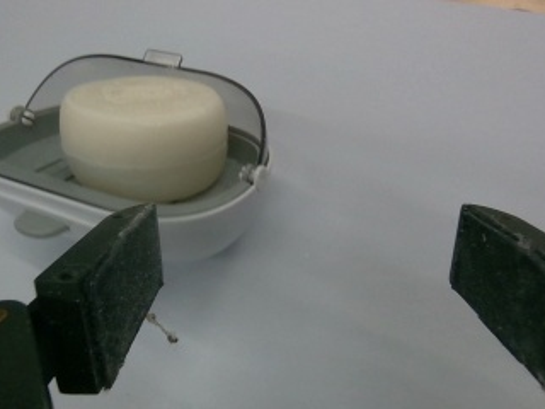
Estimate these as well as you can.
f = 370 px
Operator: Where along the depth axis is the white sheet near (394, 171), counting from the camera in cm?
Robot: That's 19.5 centimeters.
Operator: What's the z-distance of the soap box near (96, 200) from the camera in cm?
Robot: Roughly 15.2 centimeters.
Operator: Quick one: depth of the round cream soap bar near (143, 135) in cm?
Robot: About 15.4 centimeters.
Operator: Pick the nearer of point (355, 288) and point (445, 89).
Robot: Point (355, 288) is closer.
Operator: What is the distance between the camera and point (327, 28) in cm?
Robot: Looks like 26.2 centimeters.
